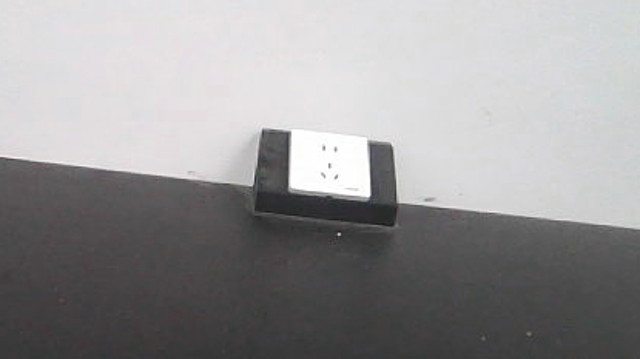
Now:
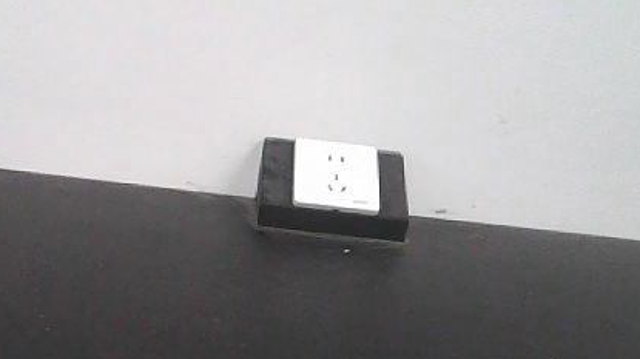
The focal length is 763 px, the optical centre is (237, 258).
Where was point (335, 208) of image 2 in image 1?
[328, 195]
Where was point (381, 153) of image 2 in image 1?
[372, 143]
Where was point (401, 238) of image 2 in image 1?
[391, 223]
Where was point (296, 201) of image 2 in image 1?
[292, 188]
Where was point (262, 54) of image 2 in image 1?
[260, 50]
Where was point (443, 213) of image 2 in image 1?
[431, 201]
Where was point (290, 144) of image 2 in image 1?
[286, 134]
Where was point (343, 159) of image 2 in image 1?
[336, 149]
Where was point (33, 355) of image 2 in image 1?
[49, 325]
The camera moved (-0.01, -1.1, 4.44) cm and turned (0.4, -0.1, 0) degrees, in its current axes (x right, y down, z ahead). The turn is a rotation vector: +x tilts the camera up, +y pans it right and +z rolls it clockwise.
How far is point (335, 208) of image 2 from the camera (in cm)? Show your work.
In image 1: (328, 195)
Lens distortion: small
Corrected for the turn = (328, 195) rotated by (-0.4, 0.1, 0) degrees = (329, 200)
Shift in y = 200 - 208 = -8 px, too small to triangulate
Depth by eye ≈ 72.9 cm
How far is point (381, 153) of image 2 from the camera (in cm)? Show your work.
In image 1: (372, 143)
Lens distortion: small
Corrected for the turn = (372, 143) rotated by (-0.4, 0.1, 0) degrees = (373, 148)
Shift in x = 373 - 381 = -8 px, too small to triangulate
Depth by eye ≈ 78.7 cm
